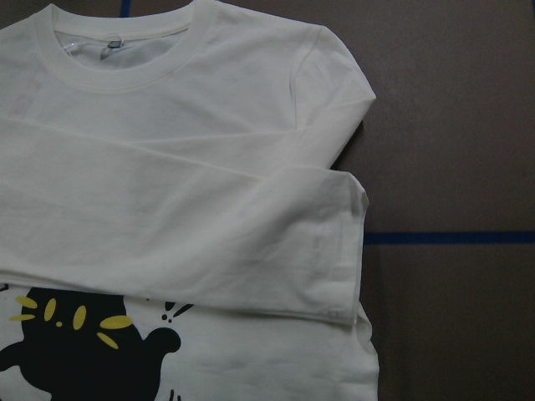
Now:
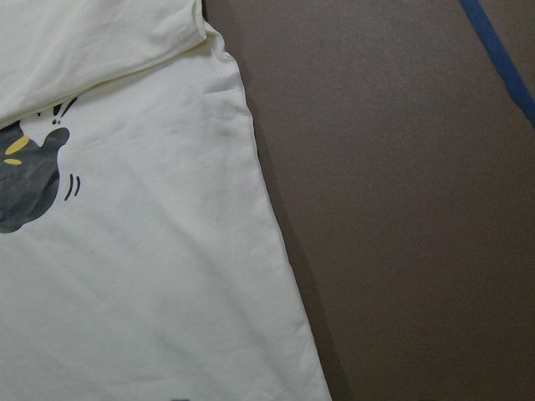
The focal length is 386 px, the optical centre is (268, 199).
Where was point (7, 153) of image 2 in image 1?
[102, 325]
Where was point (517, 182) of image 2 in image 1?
out of view
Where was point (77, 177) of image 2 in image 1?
[178, 396]
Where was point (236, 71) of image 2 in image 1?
[376, 369]
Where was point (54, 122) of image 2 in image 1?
[164, 317]
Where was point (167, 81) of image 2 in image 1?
[301, 338]
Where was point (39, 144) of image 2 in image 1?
[142, 336]
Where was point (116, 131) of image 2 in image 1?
[233, 368]
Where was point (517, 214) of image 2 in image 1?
out of view
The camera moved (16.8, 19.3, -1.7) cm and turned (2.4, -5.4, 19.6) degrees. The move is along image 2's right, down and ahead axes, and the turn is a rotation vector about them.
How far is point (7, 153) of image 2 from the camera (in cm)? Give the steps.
In image 1: (102, 325)
Lens distortion: small
Corrected for the turn = (102, 325) rotated by (-2.4, 5.4, -19.6) degrees = (194, 381)
Shift in y = 381 − 153 = 228 px
Pixels from centre = 381 − 199 = 182 px
Depth = (focal length × move down − pixels from centre × move ahead) / shift = (386 × 19.3 − 182 × (-1.7)) / 228 = (7449.8 − (-309.4)) / 228 = 7759.2 / 228 = 34.0 cm
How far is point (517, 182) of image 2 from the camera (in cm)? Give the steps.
In image 1: out of view, so can't triangulate
Estimated depth ≈ 21.5 cm
